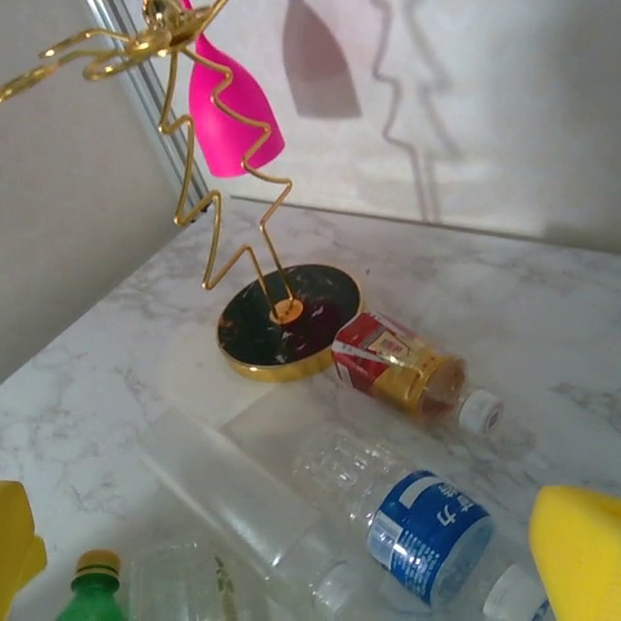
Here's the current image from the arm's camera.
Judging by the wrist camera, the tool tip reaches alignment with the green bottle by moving down.
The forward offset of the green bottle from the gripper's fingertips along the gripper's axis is 164 mm.
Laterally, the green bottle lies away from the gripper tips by 126 mm left.
